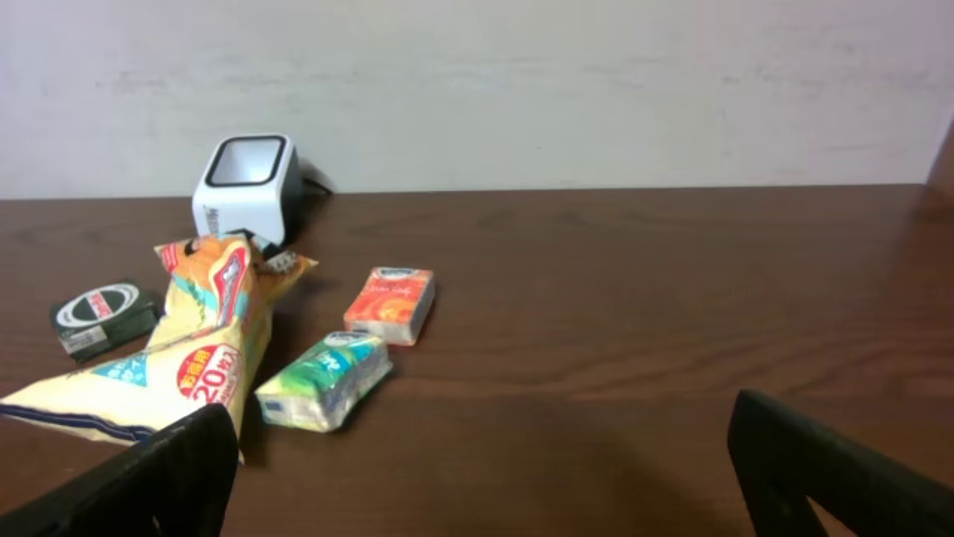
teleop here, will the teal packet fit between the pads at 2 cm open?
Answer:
No
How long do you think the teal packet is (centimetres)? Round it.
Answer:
It's about 8 cm long.
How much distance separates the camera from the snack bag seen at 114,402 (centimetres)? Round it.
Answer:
Roughly 26 cm.
